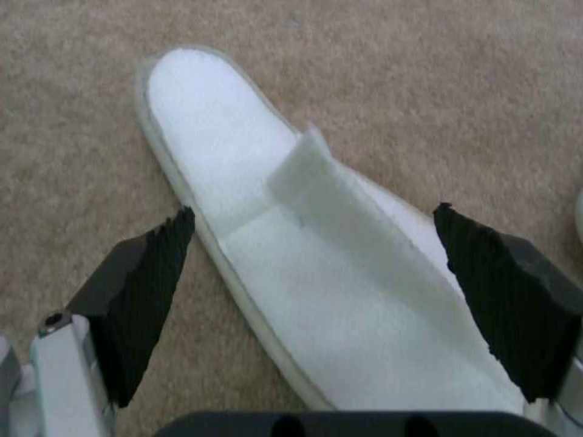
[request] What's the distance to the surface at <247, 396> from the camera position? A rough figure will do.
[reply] approximately 0.15 metres
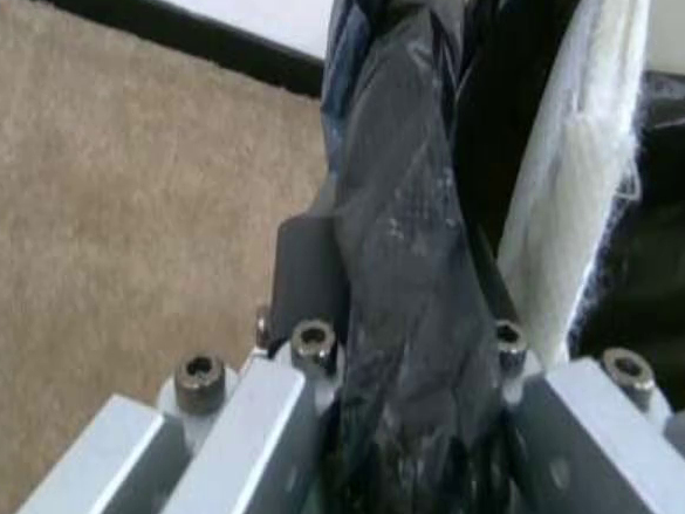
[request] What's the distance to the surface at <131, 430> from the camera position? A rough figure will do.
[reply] approximately 0.08 metres
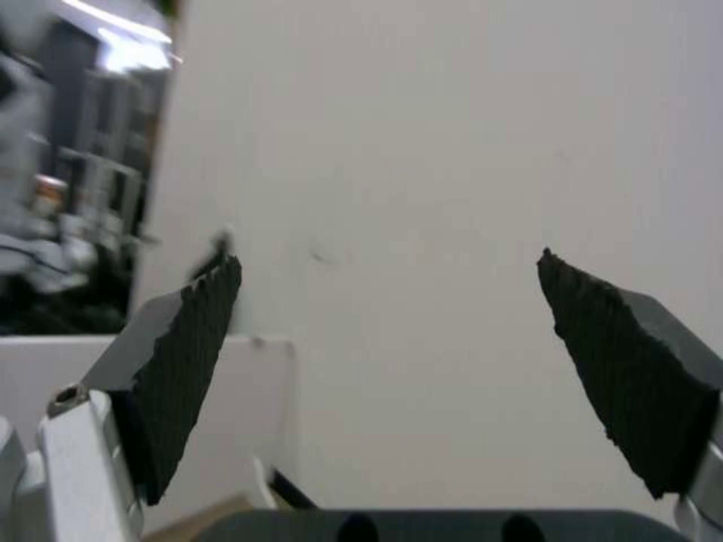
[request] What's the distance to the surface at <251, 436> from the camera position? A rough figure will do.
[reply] approximately 1.23 metres
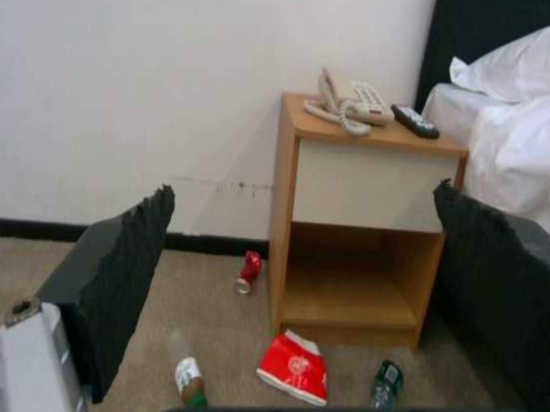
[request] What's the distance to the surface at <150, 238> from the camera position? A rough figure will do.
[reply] approximately 0.10 metres
